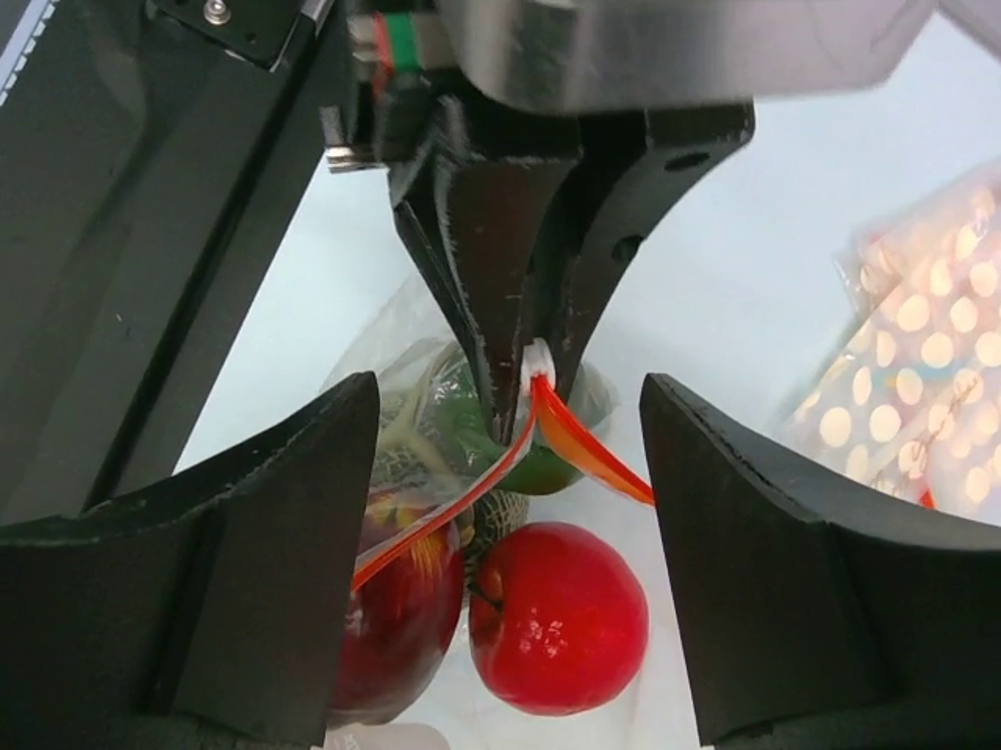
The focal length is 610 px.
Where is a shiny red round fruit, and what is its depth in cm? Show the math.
Position in the image: (557, 605)
Edge pixels: (559, 524), (559, 714)
Size in the image = 714 − 524 = 190 px
Real size ≈ 8.0 cm
Distance = focal length × real size ÷ size in the image = 610 × 8.0 ÷ 190 = 25.7 cm
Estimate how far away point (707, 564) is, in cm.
11.0
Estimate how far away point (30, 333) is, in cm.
33.0
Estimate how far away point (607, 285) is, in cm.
15.8
